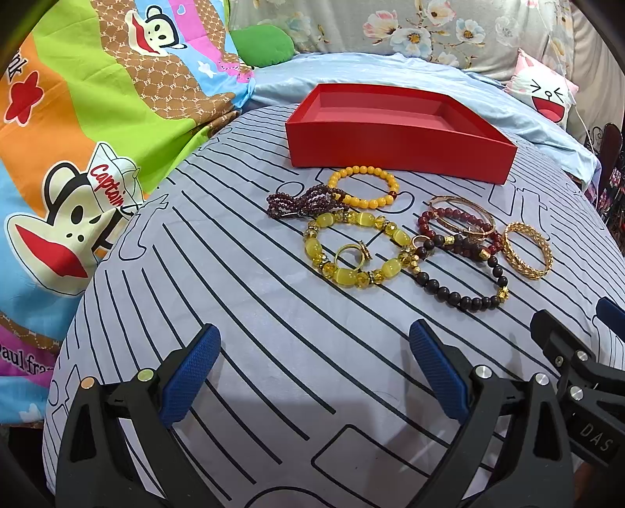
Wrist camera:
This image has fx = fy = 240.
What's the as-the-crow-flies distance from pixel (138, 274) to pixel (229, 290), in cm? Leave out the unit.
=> 8.9
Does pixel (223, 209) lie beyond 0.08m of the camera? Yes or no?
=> Yes
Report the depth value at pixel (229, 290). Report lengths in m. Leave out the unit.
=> 0.146
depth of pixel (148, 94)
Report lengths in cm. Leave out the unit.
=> 28.5
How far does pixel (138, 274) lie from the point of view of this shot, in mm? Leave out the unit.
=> 158
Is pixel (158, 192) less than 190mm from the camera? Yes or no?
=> No
